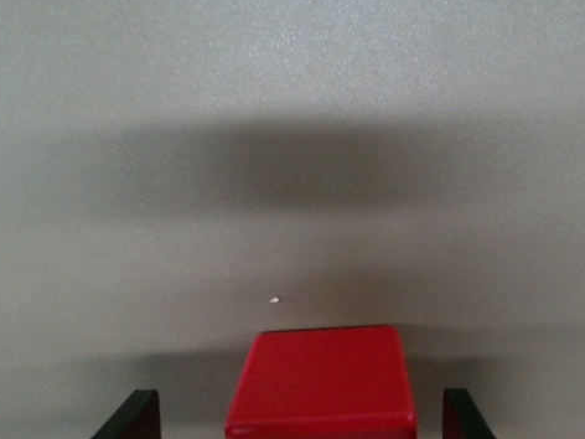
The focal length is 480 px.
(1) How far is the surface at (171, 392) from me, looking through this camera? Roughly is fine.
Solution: It's roughly 18 cm from the lens.
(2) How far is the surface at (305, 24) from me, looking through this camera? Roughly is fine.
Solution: It's roughly 13 cm from the lens.
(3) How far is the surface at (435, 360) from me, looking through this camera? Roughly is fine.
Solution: It's roughly 16 cm from the lens.
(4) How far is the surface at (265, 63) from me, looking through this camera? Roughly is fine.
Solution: It's roughly 14 cm from the lens.
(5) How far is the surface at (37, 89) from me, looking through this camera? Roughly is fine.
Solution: It's roughly 15 cm from the lens.
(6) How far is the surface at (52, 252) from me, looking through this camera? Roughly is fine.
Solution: It's roughly 16 cm from the lens.
